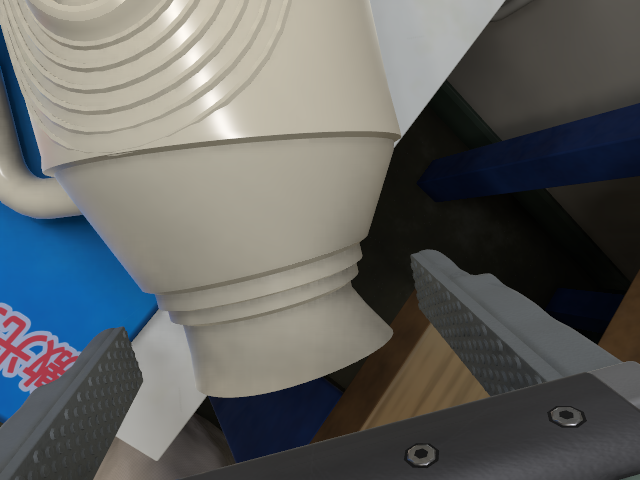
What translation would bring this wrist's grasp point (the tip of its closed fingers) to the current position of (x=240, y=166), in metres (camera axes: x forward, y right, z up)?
(-0.052, -0.005, 0.050)

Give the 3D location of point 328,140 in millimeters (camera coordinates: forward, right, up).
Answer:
(139, 2, 29)

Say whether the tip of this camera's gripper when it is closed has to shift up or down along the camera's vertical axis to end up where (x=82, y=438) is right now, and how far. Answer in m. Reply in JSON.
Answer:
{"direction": "down", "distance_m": 0.025}

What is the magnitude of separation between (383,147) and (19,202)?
0.16 m

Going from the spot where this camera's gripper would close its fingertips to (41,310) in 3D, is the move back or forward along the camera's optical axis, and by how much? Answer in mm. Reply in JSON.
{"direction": "forward", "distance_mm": 42}

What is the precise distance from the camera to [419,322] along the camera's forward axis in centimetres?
35.1

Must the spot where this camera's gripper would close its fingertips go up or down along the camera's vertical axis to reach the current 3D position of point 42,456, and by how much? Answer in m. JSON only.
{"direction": "down", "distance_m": 0.021}

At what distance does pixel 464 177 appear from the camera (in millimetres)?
1000

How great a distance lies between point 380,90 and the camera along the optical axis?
0.16 metres

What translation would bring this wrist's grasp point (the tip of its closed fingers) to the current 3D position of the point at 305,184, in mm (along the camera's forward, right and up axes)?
(-42, 13, 46)

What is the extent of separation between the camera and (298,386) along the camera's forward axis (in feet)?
1.44

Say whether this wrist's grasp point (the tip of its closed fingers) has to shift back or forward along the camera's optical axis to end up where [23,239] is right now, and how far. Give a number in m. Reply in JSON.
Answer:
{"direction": "forward", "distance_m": 0.039}

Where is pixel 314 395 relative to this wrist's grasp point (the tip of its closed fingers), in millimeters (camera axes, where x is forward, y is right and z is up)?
(221, 12, -103)

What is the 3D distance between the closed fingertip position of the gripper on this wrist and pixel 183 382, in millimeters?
99

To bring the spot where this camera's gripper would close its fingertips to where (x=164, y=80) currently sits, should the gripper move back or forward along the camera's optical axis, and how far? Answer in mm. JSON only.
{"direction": "back", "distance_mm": 59}

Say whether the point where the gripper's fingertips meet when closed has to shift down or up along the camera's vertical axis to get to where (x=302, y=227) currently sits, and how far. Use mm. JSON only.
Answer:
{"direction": "up", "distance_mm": 34}

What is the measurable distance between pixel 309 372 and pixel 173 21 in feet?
0.38

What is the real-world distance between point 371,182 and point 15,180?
0.508ft

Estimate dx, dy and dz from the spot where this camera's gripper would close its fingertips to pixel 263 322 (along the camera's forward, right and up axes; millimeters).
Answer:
(-22, -2, 2)

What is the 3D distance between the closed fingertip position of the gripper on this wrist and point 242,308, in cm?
2.9
